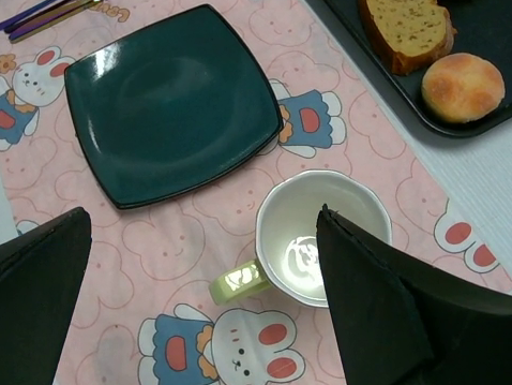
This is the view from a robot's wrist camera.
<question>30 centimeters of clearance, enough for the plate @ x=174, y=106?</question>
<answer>yes</answer>
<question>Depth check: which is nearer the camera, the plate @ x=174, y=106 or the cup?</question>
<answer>the cup</answer>
